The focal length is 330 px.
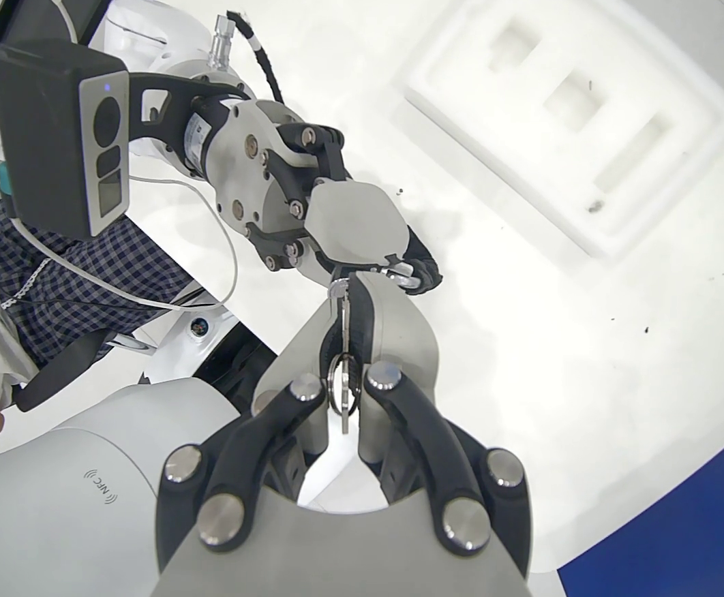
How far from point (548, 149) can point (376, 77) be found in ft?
0.742

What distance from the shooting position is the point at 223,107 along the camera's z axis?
0.181 metres

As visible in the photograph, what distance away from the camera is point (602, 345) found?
1.326 ft

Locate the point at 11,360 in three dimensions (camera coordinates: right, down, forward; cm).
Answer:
(-67.5, 11.9, 57.4)

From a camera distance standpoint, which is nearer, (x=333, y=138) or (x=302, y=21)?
(x=333, y=138)

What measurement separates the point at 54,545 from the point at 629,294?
0.633 meters

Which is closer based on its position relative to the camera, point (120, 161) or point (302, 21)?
point (120, 161)

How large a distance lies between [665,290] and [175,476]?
0.516 m

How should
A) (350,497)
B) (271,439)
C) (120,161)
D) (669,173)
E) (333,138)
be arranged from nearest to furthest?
(271,439), (120,161), (333,138), (669,173), (350,497)

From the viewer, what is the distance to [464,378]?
1.460 ft

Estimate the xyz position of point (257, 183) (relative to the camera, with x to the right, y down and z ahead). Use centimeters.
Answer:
(-5.9, -6.4, 17.8)

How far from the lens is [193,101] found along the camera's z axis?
18.7 cm

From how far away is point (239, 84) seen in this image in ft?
0.695

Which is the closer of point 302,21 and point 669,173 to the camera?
point 669,173

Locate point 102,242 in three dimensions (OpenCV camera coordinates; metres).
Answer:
(-0.490, -0.106, 0.586)

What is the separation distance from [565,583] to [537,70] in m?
0.715

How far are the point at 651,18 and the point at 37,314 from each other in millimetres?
1063

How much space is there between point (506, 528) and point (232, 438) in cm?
5.9

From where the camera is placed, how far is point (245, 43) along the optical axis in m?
0.422

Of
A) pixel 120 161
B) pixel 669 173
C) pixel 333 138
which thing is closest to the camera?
pixel 120 161

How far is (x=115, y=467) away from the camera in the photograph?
31.3cm

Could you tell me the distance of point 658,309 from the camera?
0.384 m

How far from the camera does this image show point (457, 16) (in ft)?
1.126
